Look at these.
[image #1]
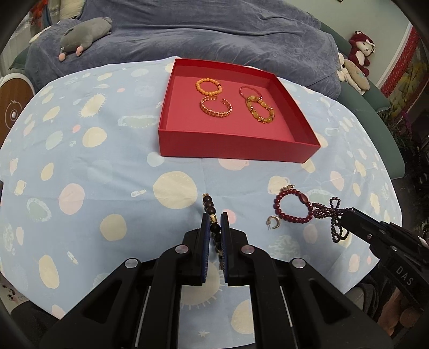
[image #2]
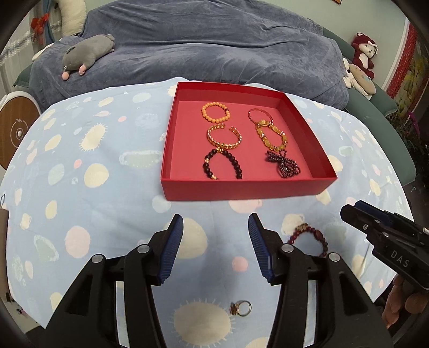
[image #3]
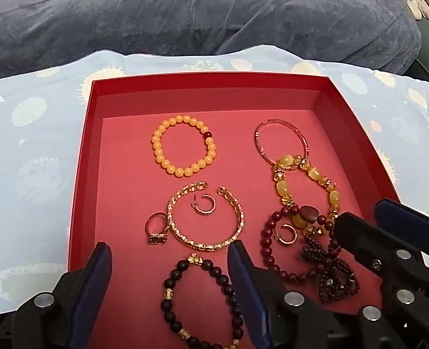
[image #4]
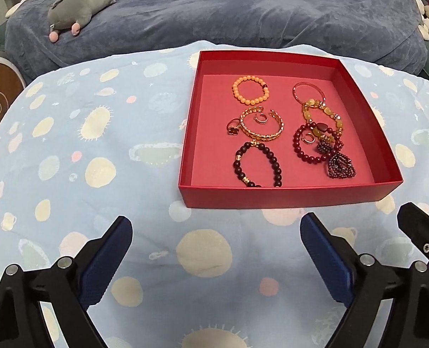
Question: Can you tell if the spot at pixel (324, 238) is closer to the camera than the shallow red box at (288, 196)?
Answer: Yes.

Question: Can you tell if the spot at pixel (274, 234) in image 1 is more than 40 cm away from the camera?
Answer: No.

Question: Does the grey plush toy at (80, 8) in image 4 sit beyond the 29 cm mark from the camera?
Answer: Yes.

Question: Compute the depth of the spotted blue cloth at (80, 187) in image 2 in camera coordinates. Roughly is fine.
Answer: It's about 19 cm away.

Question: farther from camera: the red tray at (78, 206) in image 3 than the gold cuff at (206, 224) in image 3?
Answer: No.

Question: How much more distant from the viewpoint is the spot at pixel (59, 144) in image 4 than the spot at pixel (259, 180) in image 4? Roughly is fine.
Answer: Roughly 4 cm farther from the camera.

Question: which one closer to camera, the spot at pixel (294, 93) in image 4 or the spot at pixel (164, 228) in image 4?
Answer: I'd say the spot at pixel (164, 228) in image 4.

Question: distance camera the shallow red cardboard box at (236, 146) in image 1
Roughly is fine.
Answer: Maybe 21 cm.

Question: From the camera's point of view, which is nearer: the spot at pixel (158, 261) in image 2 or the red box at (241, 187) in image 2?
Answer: the spot at pixel (158, 261) in image 2

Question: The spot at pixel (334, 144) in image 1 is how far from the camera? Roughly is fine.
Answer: About 32 cm.

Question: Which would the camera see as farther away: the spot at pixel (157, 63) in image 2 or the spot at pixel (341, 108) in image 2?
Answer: The spot at pixel (341, 108) in image 2 is the more distant one.

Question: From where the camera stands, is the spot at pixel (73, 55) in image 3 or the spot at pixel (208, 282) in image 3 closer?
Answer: The spot at pixel (208, 282) in image 3.

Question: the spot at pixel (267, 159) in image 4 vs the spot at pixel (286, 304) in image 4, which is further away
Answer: It would be the spot at pixel (267, 159) in image 4.

